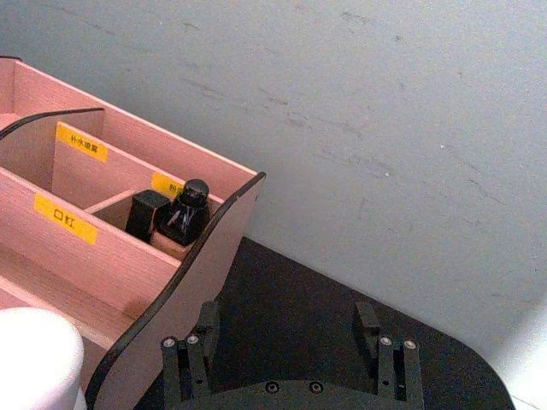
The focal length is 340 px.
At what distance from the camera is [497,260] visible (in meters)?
0.386

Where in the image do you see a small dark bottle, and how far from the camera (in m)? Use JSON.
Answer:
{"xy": [185, 213], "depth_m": 0.218}

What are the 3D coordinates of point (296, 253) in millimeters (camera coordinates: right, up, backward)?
(34, -65, -456)

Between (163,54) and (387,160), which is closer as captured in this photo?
(387,160)

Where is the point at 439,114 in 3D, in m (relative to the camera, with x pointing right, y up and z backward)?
(0.176, 0.095, -0.350)

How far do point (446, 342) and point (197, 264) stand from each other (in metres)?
0.355

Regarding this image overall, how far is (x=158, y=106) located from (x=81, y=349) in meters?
0.388

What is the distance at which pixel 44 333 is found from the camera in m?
0.097

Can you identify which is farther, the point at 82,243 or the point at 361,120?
the point at 361,120

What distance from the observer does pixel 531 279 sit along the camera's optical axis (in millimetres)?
383

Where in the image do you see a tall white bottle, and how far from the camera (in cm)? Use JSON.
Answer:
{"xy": [34, 355], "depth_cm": 9.2}

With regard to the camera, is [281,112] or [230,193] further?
[281,112]

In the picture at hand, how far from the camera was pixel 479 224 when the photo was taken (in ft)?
1.237

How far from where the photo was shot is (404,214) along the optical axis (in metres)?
0.397

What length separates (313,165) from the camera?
0.406m

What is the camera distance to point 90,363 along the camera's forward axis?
16.5 cm

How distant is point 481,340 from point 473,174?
22.1 cm

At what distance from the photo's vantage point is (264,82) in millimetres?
388

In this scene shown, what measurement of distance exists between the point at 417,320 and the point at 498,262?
120 millimetres
